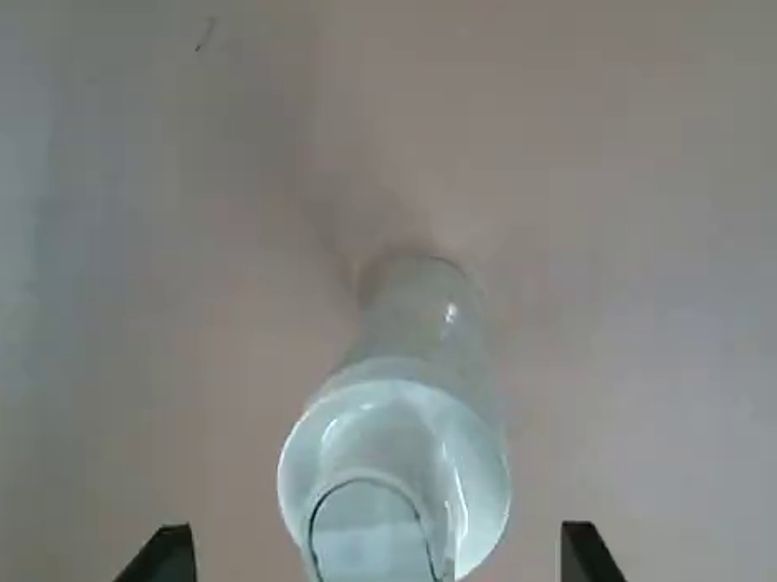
up/down in my cam frame to face the bottle seen at (x=392, y=472) -> up
